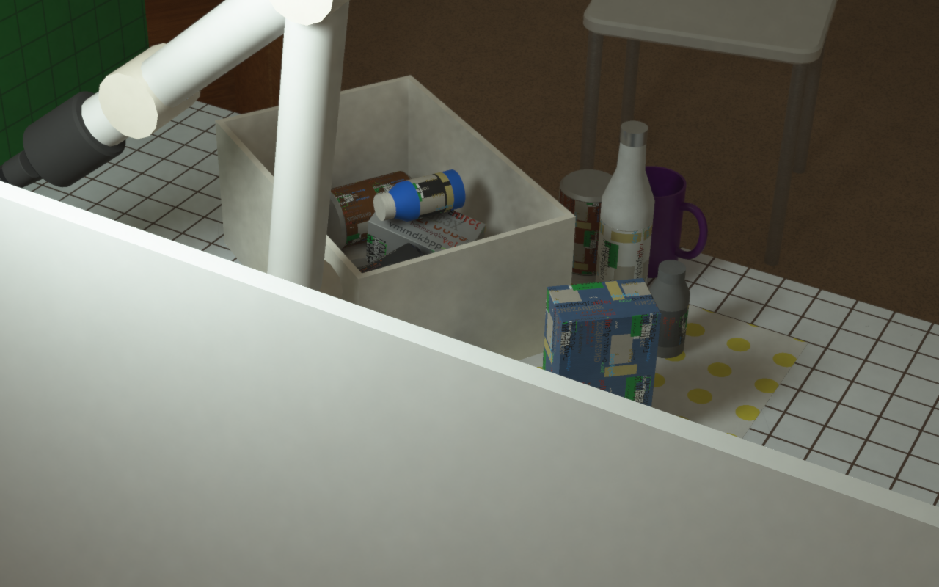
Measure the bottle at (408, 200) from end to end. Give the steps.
Actual size ~ 10.6 cm
Edge pixels: (374, 209), (464, 186)
Size in the image = sqrt((464 - 374)**2 + (209 - 186)**2) = 93 px
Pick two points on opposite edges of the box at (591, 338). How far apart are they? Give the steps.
Actual size ~ 11.4 cm
Edge pixels: (544, 336), (657, 343)
Size in the image = sqrt((657 - 544)**2 + (343 - 336)**2) = 113 px
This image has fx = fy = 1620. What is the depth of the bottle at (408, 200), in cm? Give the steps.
Depth = focal length * actual size / size in the image = 1620 * 10.6 / 93 = 184.6 cm
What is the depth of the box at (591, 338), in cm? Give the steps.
Depth = focal length * actual size / size in the image = 1620 * 11.4 / 113 = 163.4 cm
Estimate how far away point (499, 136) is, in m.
3.556
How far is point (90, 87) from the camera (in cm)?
223.1
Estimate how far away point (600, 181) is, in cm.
192.1
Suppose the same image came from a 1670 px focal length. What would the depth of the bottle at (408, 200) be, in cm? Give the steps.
Depth = focal length * actual size / size in the image = 1670 * 10.6 / 93 = 190.3 cm
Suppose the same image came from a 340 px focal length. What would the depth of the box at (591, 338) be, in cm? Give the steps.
Depth = focal length * actual size / size in the image = 340 * 11.4 / 113 = 34.3 cm
